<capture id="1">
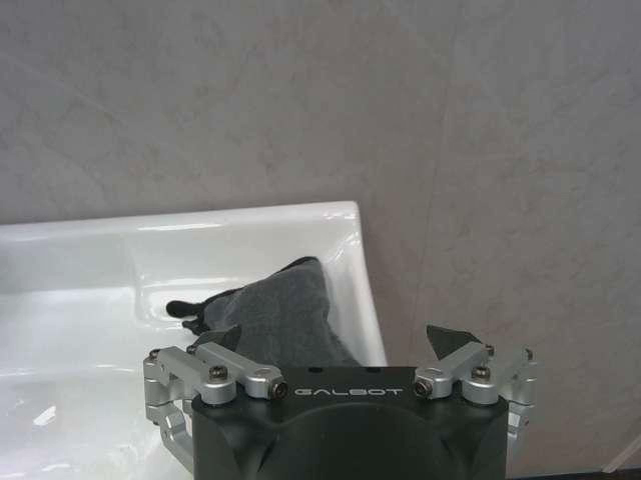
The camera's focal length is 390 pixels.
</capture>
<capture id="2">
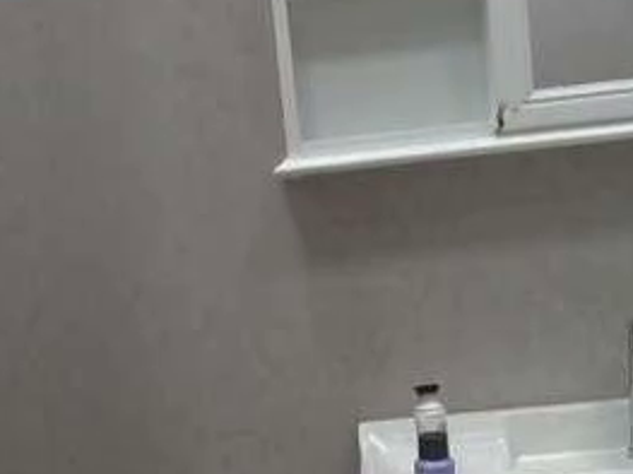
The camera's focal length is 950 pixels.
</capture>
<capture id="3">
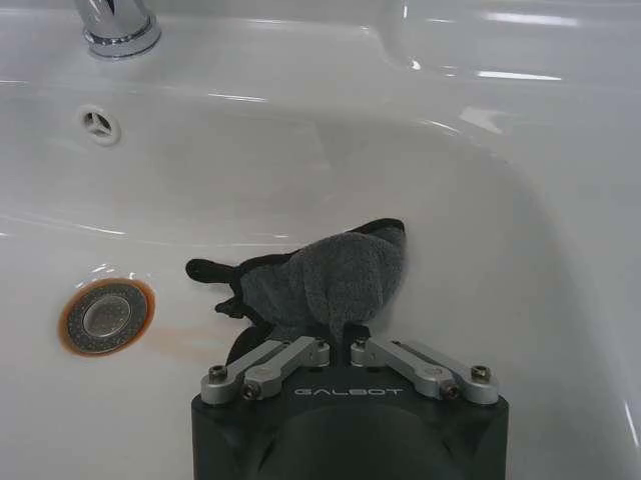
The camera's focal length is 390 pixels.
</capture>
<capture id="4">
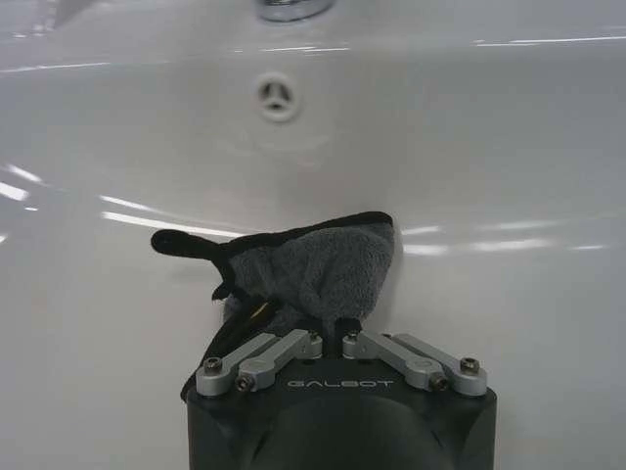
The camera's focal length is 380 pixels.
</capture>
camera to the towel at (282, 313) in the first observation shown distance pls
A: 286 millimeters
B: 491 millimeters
A

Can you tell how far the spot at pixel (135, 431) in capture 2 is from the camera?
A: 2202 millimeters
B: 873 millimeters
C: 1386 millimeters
C

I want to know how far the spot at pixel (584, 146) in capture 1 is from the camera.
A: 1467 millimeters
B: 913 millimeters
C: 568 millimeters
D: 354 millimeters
D

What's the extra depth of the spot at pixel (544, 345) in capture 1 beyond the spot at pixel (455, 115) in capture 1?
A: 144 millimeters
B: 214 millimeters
B

